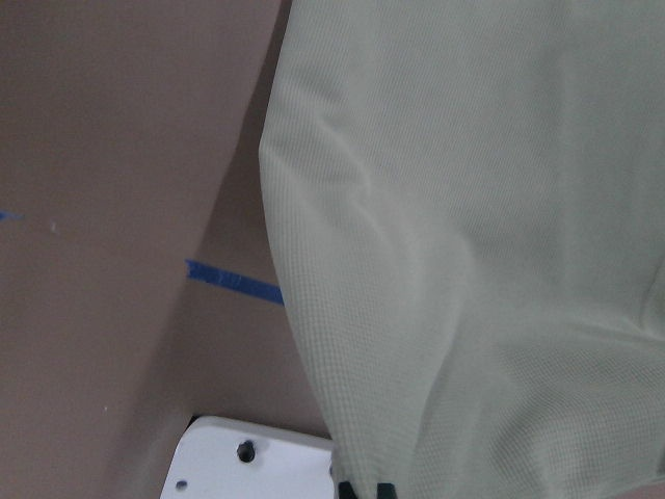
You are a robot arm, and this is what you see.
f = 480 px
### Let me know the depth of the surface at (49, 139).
26.8 centimetres

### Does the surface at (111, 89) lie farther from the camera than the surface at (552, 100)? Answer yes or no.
no

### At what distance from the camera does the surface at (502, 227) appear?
30.7 centimetres

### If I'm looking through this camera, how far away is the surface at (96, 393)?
28.7 centimetres

